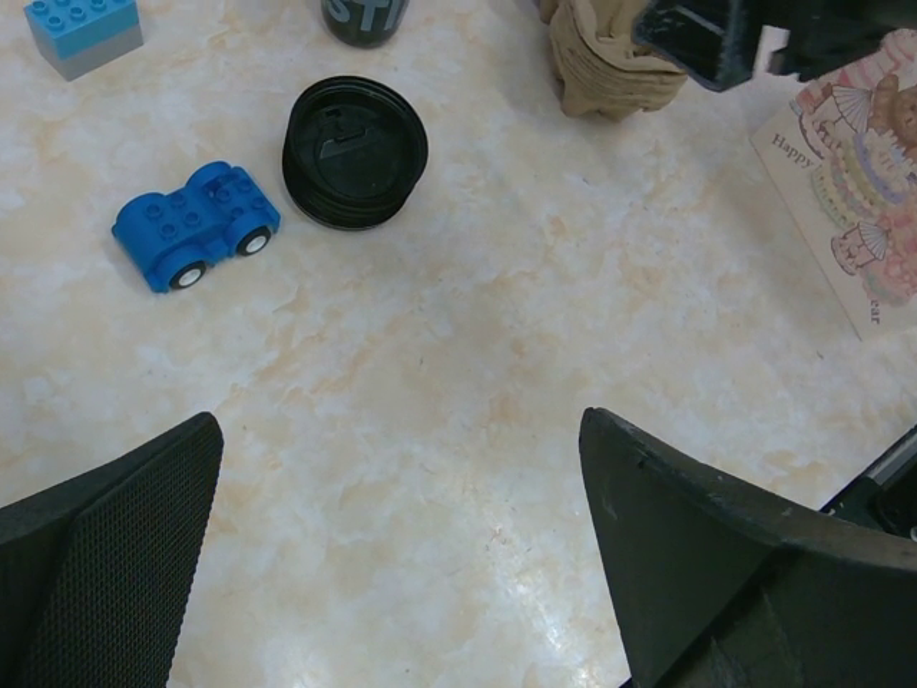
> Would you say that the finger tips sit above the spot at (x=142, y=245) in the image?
no
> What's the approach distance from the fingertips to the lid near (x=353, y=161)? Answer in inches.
11 inches
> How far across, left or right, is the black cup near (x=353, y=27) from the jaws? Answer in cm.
4 centimeters to the left
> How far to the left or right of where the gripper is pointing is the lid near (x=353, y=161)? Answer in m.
0.03 meters to the left
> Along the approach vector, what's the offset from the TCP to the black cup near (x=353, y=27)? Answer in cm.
42 centimeters
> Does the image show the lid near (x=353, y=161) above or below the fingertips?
above
